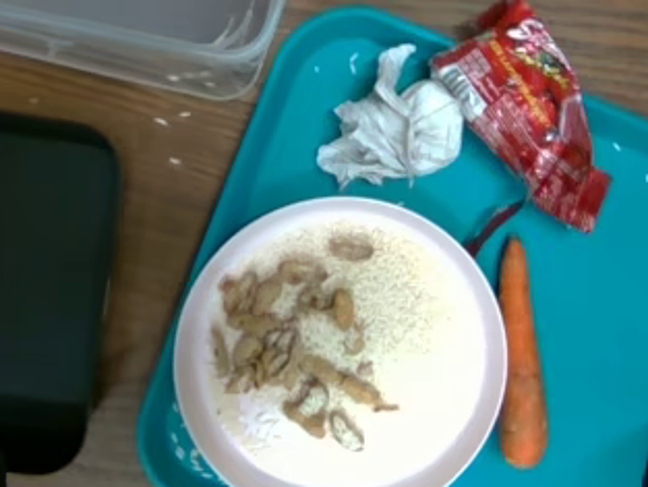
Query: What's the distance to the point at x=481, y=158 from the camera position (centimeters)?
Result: approximately 39 cm
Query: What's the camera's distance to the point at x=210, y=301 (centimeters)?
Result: approximately 38 cm
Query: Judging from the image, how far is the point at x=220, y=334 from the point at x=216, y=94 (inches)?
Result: approximately 5 in
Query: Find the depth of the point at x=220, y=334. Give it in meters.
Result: approximately 0.38 m
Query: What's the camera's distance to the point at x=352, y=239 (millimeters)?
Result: approximately 380 mm
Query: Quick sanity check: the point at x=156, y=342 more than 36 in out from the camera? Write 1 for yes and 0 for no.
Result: 0
